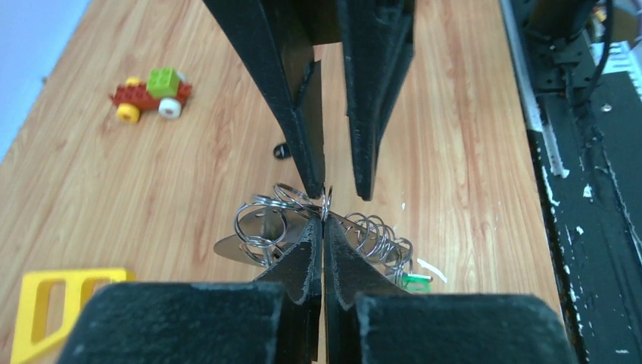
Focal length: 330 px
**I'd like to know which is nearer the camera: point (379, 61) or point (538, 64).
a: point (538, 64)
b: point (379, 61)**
b

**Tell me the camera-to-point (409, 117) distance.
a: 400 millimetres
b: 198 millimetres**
a

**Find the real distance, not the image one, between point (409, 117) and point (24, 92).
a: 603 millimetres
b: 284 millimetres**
a

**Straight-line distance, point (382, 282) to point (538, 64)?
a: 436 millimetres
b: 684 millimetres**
a

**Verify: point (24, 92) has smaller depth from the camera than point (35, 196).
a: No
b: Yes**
a

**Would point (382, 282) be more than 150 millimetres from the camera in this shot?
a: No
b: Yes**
a

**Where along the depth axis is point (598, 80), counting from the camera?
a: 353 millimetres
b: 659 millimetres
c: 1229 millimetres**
a

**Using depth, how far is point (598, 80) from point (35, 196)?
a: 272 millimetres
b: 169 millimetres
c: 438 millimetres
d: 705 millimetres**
d

